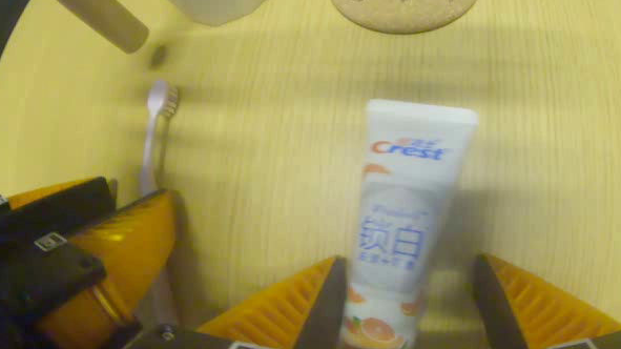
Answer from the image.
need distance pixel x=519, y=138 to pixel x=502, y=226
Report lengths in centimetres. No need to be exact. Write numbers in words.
Five centimetres
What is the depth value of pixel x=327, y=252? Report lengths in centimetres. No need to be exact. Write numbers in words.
Eighteen centimetres
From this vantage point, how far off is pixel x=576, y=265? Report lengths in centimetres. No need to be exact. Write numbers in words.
Thirteen centimetres
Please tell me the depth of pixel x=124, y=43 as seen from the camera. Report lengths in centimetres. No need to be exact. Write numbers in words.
Twenty centimetres
